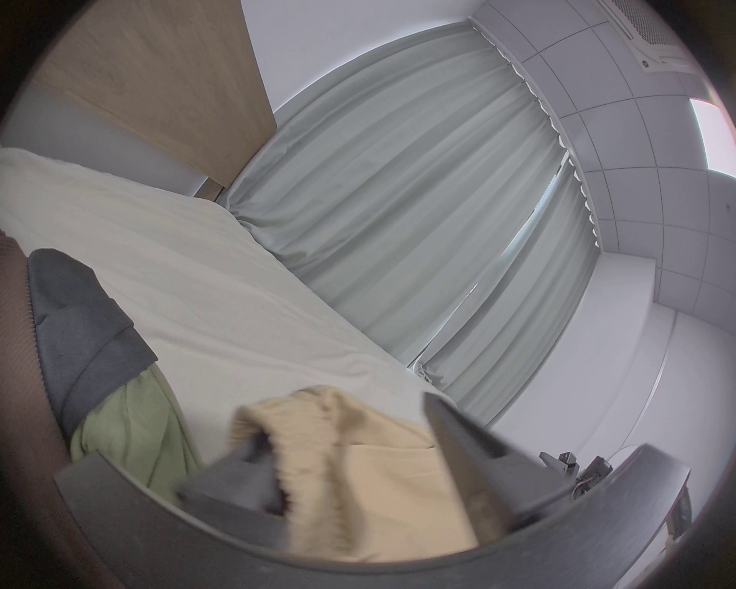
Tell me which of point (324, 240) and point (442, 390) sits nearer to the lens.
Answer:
Point (324, 240)
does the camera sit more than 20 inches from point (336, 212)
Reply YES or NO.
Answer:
YES
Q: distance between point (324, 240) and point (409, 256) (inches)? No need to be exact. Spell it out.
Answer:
Eighteen inches
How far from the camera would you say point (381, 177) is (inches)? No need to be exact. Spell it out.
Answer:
Thirty-six inches
